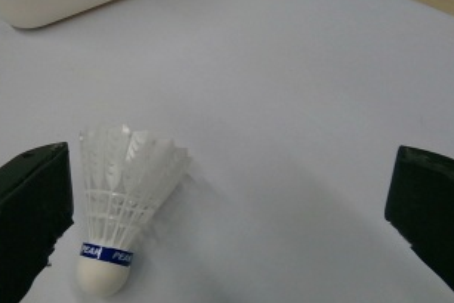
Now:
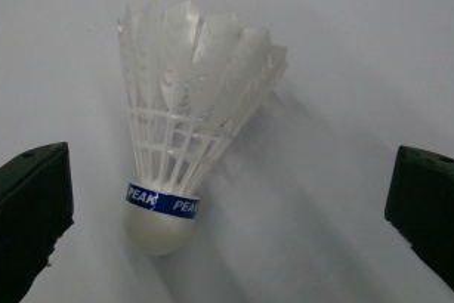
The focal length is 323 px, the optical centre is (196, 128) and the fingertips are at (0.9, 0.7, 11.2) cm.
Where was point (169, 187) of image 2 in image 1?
[110, 242]
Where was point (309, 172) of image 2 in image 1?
[214, 232]
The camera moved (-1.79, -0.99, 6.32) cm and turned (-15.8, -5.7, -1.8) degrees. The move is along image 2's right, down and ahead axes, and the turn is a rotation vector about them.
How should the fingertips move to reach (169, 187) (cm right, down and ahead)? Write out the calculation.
Same point in image 1: (110, 242)
Lens distortion: small
Corrected for the turn = (110, 242) rotated by (15.8, 5.7, 1.8) degrees = (146, 145)
Shift in y = 145 - 187 = -42 px
Pixels from centre = 145 - 128 = 17 px
Depth = (focal length * move down - pixels from centre * move ahead) / shift = (323 * (-0.99) - 17 * 6.32) / (-42) = (-319.77 - 107.44) / (-42) = -427.21 / (-42) = 10.2 cm
Right of the camera = (x - centre x) * depth / focal length = (169 - 196) * 10.2 / 323 = -0.9 cm
Down from the camera = (y - centre y) * depth / focal length = (187 - 128) * 10.2 / 323 = 1.9 cm
Offset = (right, down, depth) - fingertips = (-0.9, 1.9, 10.2) - (0.9, 0.7, 11.2) = (-1.8, 1.2, -1.0) cm
Between the fingers? yes
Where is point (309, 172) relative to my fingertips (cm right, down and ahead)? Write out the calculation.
Same point in image 1: (214, 232)
Lens distortion: small
Corrected for the turn = (214, 232) rotated by (15.8, 5.7, 1.8) degrees = (243, 141)
Shift in x = 243 - 309 = -66 px
Pixels from centre = 243 - 196 = 47 px
Depth = (focal length * move right - pixels from centre * move ahead) / shift = (323 * (-1.79) - 47 * 6.32) / (-66) = (-578.17 - 297.04) / (-66) = -875.21 / (-66) = 13.3 cm
Right of the camera = (x - centre x) * depth / focal length = (309 - 196) * 13.3 / 323 = 4.7 cm
Down from the camera = (y - centre y) * depth / focal length = (172 - 128) * 13.3 / 323 = 1.8 cm
Offset = (right, down, depth) - fingertips = (4.7, 1.8, 13.3) - (0.9, 0.7, 11.2) = (3.8, 1.1, 2.1) cm
Between the fingers? no
